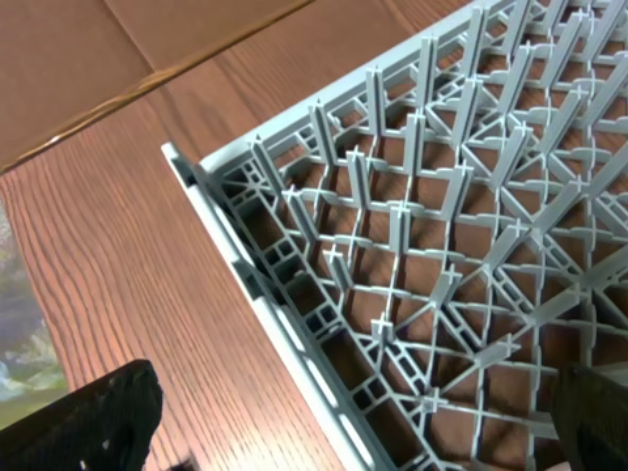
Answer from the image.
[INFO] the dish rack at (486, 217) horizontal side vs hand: Right.
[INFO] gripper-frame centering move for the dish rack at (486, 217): 11 cm to the right, then 7 cm down.
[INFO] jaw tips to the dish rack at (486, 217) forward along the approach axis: 25 cm.
